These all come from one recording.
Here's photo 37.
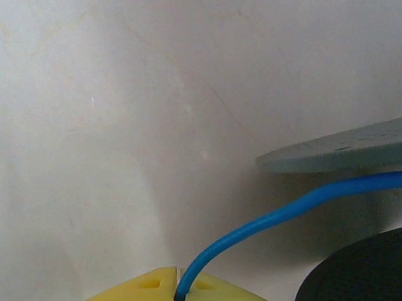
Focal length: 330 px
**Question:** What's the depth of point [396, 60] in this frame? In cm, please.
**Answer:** The photo places point [396, 60] at a depth of 22.1 cm.

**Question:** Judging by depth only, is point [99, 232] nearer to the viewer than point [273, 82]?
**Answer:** Yes.

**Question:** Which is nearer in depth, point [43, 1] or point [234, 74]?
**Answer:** From the camera's viewpoint, the closer of point [43, 1] and point [234, 74] is point [43, 1].

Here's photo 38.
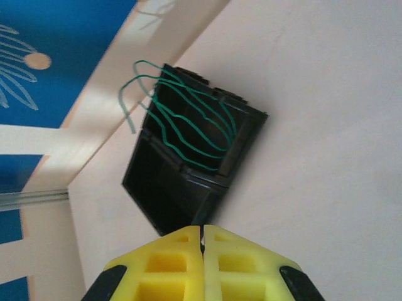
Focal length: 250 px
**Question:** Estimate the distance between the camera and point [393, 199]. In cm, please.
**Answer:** The camera's distance to point [393, 199] comes out to 25.8 cm.

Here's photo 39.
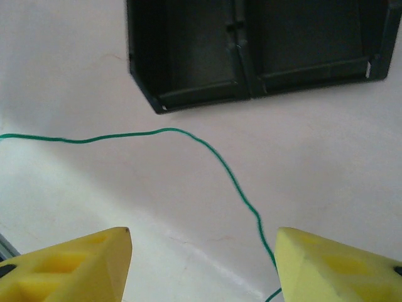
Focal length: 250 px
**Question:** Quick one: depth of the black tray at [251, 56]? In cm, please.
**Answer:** The camera's distance to the black tray at [251, 56] comes out to 22.8 cm.

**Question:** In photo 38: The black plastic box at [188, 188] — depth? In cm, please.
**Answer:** The distance from the camera to the black plastic box at [188, 188] is 45.7 cm.

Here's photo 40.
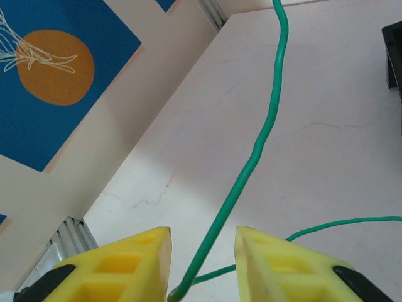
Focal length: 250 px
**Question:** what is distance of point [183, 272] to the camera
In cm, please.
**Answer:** Point [183, 272] lies at roughly 38.6 cm from the camera.

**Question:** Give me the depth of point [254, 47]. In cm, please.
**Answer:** The depth of point [254, 47] is 57.8 cm.

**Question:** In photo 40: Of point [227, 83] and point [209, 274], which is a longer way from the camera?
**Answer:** Of the two, point [227, 83] and point [209, 274], the farther is point [227, 83].

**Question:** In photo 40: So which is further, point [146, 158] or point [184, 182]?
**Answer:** Given point [146, 158] and point [184, 182], the farther one from the lens is point [146, 158].

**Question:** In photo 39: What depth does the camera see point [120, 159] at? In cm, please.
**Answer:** The camera's distance to point [120, 159] comes out to 37.1 cm.

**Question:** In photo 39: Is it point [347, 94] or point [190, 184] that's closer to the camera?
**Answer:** Depth-wise, of point [347, 94] and point [190, 184], the nearer is point [347, 94].

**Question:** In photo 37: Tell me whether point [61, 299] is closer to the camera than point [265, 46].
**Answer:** Yes.

